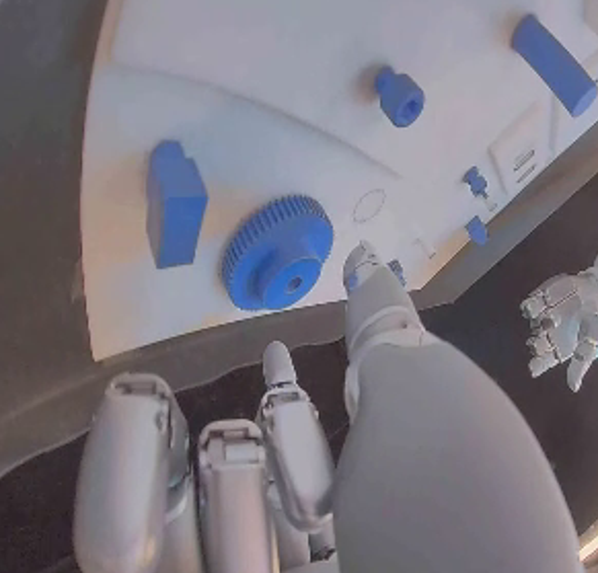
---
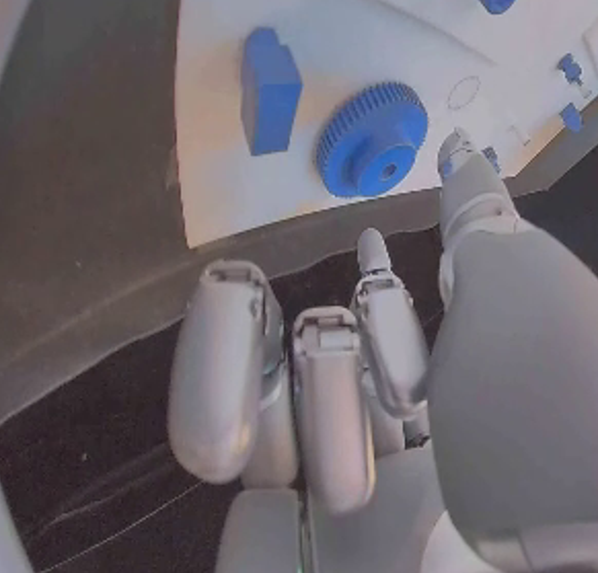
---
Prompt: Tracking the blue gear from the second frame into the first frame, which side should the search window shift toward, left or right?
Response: Left.

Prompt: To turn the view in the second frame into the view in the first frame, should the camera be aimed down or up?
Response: Up.

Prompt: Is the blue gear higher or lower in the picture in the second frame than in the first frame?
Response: Higher.

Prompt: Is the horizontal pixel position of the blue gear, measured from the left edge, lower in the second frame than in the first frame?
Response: No.

